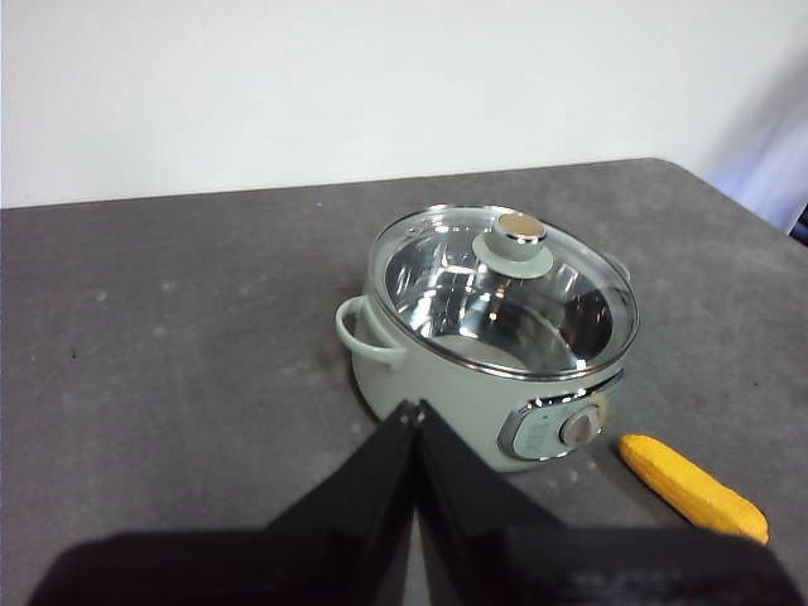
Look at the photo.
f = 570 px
<question>How wide do my fingers need to spread to hold the corn at (693, 489)?
a. 3 centimetres b. 4 centimetres c. 2 centimetres</question>
<answer>b</answer>
<question>how far away is the pot at (491, 341) from the camera in this shot
a. 30 centimetres b. 125 centimetres c. 62 centimetres d. 15 centimetres</question>
<answer>c</answer>
<question>Distance of the corn at (693, 489) from the lens?
a. 92 centimetres b. 176 centimetres c. 334 centimetres d. 49 centimetres</question>
<answer>d</answer>
